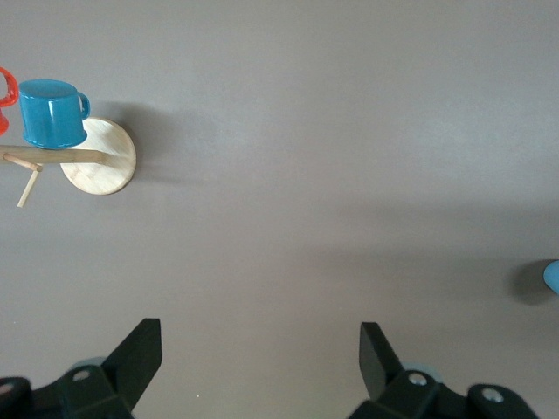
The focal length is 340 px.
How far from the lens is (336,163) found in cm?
58.0

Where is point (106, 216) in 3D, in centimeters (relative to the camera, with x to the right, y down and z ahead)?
(-31.6, 0.7, 60.5)

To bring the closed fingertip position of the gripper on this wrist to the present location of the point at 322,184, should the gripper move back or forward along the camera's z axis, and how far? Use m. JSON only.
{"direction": "forward", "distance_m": 0.422}

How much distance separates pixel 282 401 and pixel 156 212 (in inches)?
17.06

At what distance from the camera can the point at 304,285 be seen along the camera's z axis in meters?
0.615

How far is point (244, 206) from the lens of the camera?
23.45 inches

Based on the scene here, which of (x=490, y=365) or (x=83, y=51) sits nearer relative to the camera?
(x=83, y=51)

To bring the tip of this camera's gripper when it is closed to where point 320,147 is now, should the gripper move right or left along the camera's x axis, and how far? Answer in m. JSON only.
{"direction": "right", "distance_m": 0.076}

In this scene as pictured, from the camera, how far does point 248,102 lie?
568 mm

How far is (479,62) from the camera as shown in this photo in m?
0.549

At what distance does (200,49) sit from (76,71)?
21.5cm

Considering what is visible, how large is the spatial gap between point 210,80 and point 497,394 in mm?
570

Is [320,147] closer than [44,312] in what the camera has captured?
Yes

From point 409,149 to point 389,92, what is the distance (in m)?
0.102

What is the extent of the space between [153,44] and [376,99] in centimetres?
38.3

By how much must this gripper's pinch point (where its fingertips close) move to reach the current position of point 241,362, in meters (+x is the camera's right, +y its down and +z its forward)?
(-0.067, 0.222, 0.477)

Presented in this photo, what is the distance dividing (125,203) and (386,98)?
0.487 m

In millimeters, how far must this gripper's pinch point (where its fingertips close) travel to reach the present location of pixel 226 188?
449

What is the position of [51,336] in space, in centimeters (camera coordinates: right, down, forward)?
(-44.1, 23.6, 64.3)

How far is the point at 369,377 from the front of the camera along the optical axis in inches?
5.19

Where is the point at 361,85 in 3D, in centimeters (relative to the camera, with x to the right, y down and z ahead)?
(13.1, -21.3, 56.0)

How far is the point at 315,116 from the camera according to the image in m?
0.569

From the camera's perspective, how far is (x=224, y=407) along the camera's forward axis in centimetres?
65.7

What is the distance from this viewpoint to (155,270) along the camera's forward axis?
2.026ft

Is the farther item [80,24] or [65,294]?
[65,294]
